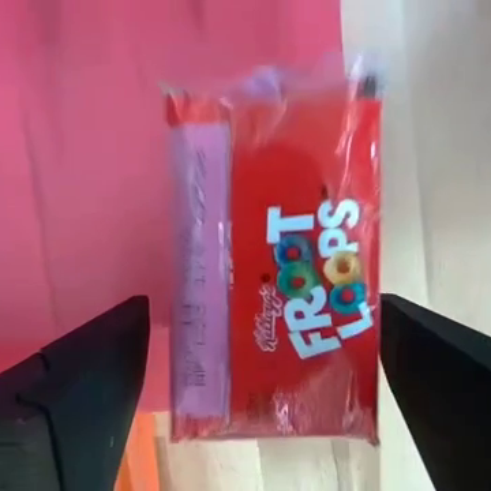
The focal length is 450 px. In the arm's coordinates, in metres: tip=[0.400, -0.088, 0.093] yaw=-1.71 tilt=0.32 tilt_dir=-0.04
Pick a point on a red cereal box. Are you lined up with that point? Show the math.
Red cereal box: pixel (276, 326)
Where the gripper would land: (273, 318)
Gap right in the image ≈ -0.002 m
Gap up in the image ≈ 0.004 m
Image right, in the arm's axes = (cos(yaw), sin(yaw)) = (cos(-1.71), sin(-1.71)) = (-0.139, -0.990)
Image up, in the arm's axes = (-sin(yaw), cos(yaw)) = (0.990, -0.139)
Move = gap right × image right + gap up × image up = -0.002 × (-0.139, -0.990) + 0.004 × (0.990, -0.139) = (0.004, 0.001) m
New position = tip + move = (0.400, -0.088) + (0.004, 0.001) = (0.404, -0.087) m
Distance to move = √(0.004² + 0.001²) = 0.004 m
Lined up (within 0.02 m)? 0.004 < 0.02, so yes
